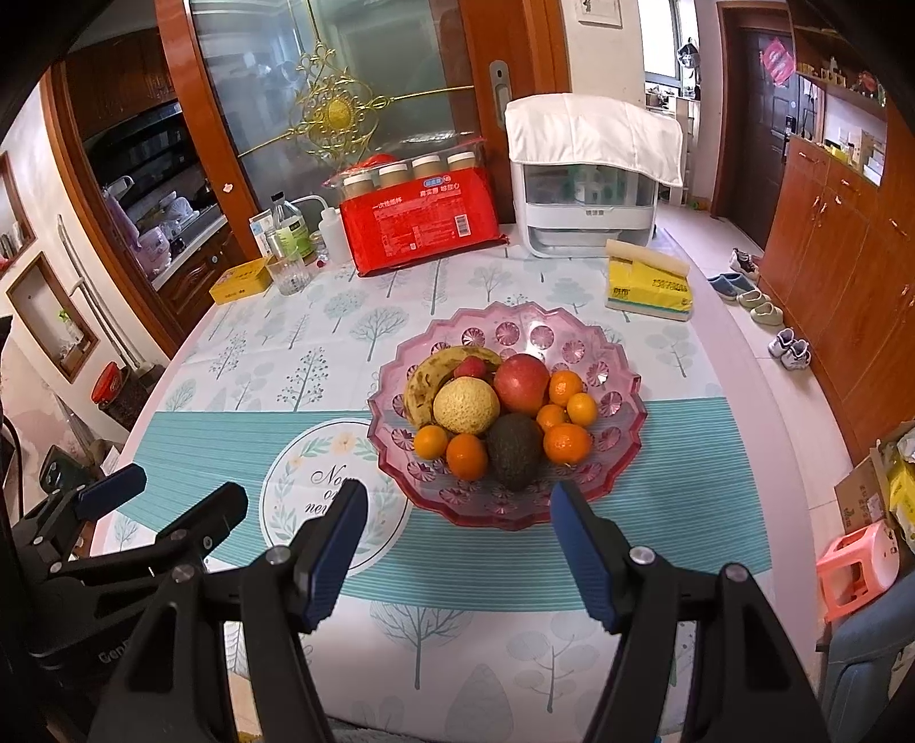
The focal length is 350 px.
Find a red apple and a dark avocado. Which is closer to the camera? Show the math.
Red apple: pixel (522, 382), depth ≈ 34.9 cm
Dark avocado: pixel (515, 450), depth ≈ 30.8 cm
Depths: 30.8 < 34.9
Closer to the camera: dark avocado
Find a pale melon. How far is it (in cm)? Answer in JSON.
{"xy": [466, 407], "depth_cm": 33.1}
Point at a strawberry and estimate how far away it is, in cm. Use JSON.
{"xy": [470, 367], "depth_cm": 36.8}
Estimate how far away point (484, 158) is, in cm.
59.3
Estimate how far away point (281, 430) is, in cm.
43.9
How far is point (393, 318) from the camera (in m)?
0.549
